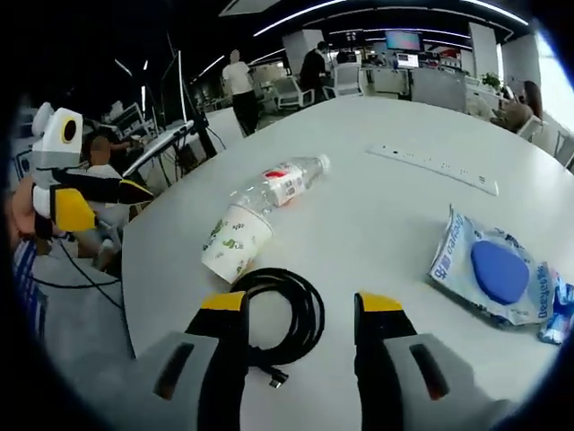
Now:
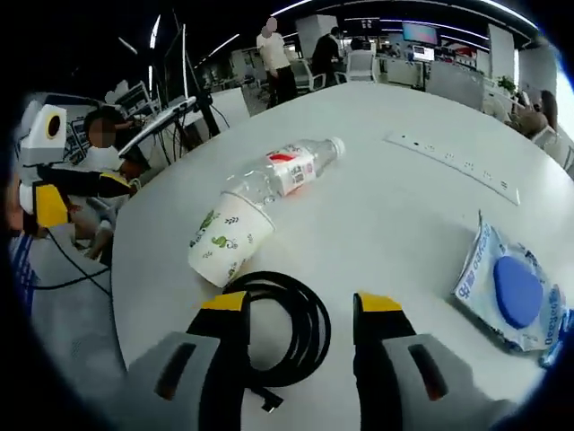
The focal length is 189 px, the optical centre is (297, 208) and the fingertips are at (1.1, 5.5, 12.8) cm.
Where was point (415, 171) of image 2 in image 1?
[394, 177]
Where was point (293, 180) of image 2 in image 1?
[286, 193]
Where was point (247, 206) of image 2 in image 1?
[250, 215]
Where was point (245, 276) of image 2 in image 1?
[249, 273]
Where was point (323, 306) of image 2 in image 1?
[317, 294]
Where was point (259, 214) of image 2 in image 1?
[260, 221]
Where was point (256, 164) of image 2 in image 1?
[254, 181]
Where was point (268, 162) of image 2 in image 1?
[264, 179]
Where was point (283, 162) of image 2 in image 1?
[277, 178]
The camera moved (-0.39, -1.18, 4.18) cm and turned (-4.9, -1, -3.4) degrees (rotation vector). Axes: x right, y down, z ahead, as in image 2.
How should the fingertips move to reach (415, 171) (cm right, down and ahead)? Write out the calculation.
Same point in image 1: (394, 177)
Lens distortion: too large to triangulate
Depth by eye ≈ 24.5 cm
Right of the camera ≈ 18.2 cm
Down from the camera ≈ -5.8 cm
From the fingertips = (right, down, depth) - fingertips = (18.2, -5.8, 24.5) - (1.1, 5.5, 12.8) = (17.1, -11.3, 11.7) cm
Would closing now pinch that exact spot? no
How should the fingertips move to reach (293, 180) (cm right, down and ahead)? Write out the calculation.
Same point in image 1: (286, 193)
Lens distortion: small
Corrected for the turn = (286, 193) rotated by (4.9, 1, 3.4) degrees = (291, 176)
Shift in y = 176 - 180 = -4 px, too small to triangulate
Depth by eye ≈ 23.9 cm
Right of the camera = (x - centre x) · depth / focal length = (293 - 297) · 23.9 / 189 = -0.5 cm
Down from the camera = (y - centre y) · depth / focal length = (180 - 208) · 23.9 / 189 = -3.5 cm
From the fingertips = (right, down, depth) - fingertips = (-0.5, -3.5, 23.9) - (1.1, 5.5, 12.8) = (-1.6, -9.0, 11.1) cm
Would closing now pinch that exact spot? no
